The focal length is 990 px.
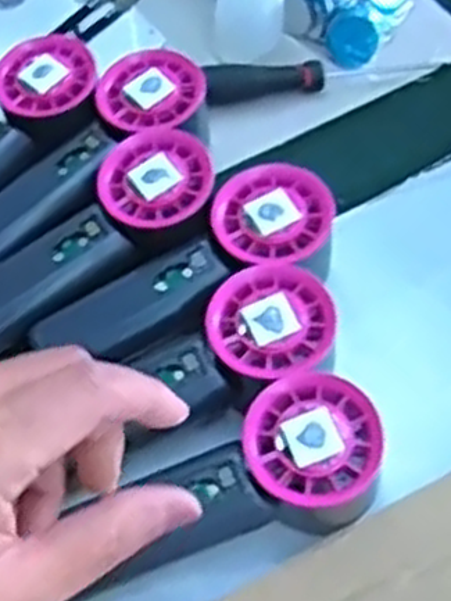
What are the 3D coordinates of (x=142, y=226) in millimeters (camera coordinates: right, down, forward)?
(-41, -36, 482)

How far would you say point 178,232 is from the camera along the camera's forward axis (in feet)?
1.589

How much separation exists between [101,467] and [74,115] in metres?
0.233

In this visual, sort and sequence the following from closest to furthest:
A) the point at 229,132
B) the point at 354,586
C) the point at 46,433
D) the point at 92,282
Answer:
the point at 46,433, the point at 354,586, the point at 92,282, the point at 229,132

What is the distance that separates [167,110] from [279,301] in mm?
130

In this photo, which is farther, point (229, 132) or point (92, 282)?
point (229, 132)

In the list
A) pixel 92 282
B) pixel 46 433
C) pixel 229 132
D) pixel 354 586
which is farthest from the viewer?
pixel 229 132

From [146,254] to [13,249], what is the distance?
0.071m

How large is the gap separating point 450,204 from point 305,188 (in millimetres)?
96

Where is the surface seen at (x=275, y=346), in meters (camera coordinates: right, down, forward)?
(0.022, 0.020, 0.440)

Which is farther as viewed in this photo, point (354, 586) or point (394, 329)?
point (394, 329)

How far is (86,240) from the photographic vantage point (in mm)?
490

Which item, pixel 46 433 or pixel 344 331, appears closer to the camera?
pixel 46 433

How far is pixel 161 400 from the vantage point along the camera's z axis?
1.092ft

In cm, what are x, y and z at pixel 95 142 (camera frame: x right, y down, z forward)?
(-6.9, -8.4, 51.8)

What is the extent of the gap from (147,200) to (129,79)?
8.4cm

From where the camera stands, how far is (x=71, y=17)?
61.8 centimetres

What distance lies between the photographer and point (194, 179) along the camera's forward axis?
19.15 inches

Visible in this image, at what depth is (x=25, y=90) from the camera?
0.524 m

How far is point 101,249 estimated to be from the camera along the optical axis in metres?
0.488

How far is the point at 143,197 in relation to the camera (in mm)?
484

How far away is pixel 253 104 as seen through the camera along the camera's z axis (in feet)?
1.872

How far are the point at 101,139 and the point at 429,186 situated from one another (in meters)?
0.180
